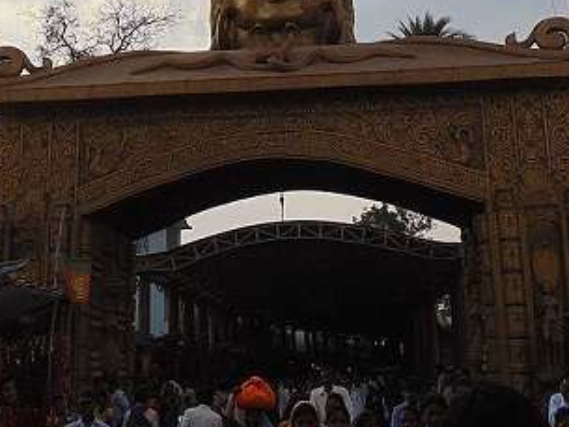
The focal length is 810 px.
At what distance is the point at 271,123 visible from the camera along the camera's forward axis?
14.5 meters

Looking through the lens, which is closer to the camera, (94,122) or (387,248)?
(94,122)

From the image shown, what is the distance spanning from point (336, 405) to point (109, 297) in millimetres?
10590

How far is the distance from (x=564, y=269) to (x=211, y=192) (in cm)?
684

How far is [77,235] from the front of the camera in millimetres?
14230

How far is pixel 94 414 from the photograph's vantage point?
24.3 feet

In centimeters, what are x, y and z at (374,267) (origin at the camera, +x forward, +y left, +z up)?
(2491, -272, -164)

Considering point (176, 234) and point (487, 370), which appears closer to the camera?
point (487, 370)

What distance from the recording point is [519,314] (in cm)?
1346

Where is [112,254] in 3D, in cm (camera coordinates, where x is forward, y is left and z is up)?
(1580, 338, -80)

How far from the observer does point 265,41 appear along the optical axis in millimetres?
15621

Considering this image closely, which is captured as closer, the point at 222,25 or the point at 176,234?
the point at 222,25

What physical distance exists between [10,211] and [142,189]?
7.90ft

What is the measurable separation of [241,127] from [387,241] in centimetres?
738

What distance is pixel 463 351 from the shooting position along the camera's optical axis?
17.6 m

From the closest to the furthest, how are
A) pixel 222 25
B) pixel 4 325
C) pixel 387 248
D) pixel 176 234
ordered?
pixel 4 325, pixel 222 25, pixel 387 248, pixel 176 234

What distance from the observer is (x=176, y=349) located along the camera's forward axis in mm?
24259

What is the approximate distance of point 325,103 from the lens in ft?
47.8

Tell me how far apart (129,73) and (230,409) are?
6.43 m

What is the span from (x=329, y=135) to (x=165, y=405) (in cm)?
543

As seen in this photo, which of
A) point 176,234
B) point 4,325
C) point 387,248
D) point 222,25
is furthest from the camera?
point 176,234

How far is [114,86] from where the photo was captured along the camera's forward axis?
14427 mm

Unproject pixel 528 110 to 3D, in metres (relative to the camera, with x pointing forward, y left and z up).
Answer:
(14.30, -4.26, 1.80)
